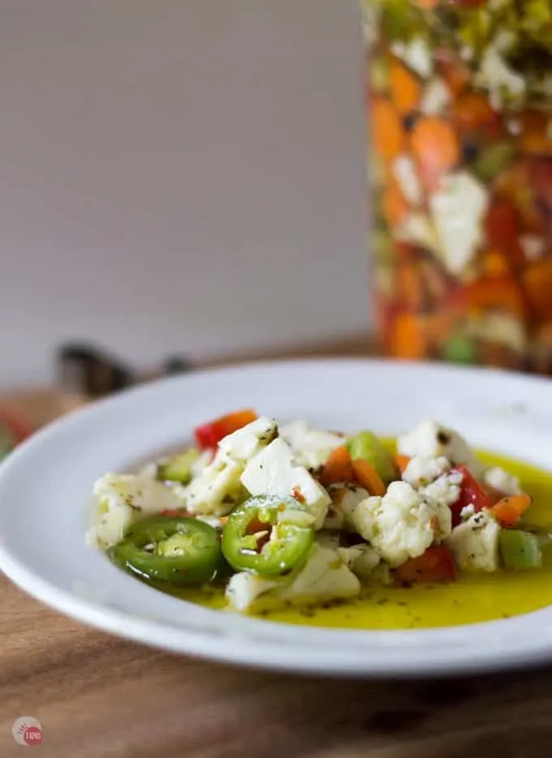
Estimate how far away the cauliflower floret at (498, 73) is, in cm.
50.2
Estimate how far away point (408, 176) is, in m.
0.555
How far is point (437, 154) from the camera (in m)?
0.534
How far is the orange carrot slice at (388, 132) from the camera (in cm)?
55.7
